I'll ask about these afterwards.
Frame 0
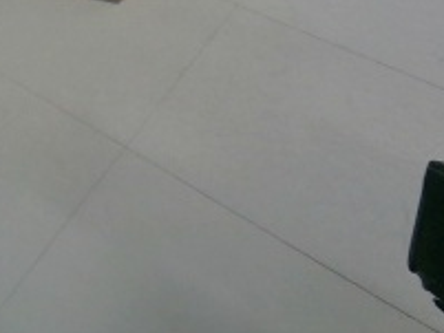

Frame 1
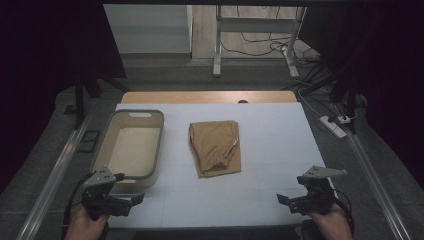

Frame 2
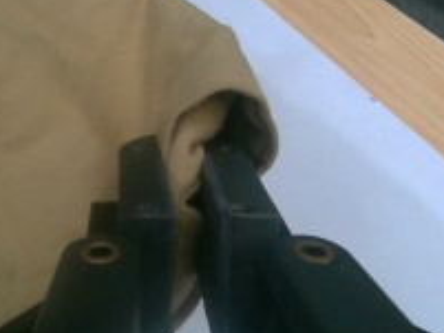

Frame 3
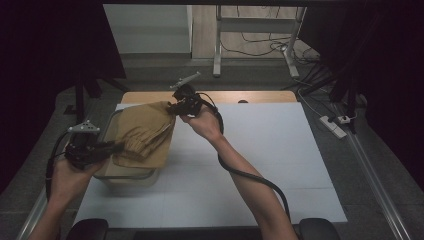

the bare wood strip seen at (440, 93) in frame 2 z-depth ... 375 millimetres
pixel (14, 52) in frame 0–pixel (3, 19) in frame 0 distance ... 24 millimetres
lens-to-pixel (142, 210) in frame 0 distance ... 193 millimetres
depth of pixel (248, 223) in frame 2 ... 77 millimetres
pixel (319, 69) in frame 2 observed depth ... 357 millimetres
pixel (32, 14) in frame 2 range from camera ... 181 millimetres
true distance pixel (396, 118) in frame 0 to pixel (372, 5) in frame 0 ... 61 millimetres
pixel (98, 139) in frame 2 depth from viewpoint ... 173 millimetres
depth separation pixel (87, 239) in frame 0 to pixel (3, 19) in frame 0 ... 48 millimetres
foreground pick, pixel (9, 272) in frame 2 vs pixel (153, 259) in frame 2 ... pixel (153, 259) in frame 2
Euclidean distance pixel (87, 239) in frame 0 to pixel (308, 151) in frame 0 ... 96 millimetres
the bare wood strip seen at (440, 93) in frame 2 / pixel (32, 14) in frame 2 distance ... 301 millimetres
